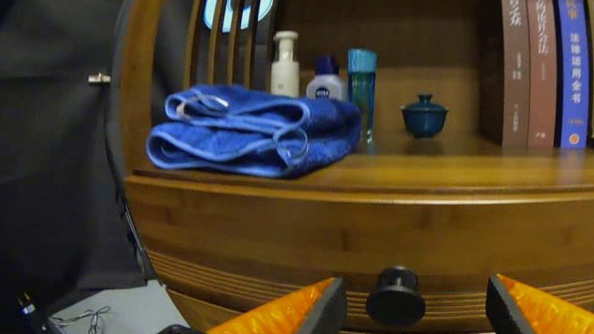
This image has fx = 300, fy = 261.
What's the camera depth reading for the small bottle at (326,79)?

The small bottle at (326,79) sits about 43.4 cm away.

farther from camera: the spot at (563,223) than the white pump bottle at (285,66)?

nope

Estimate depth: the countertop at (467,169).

Close to 21.6 cm.

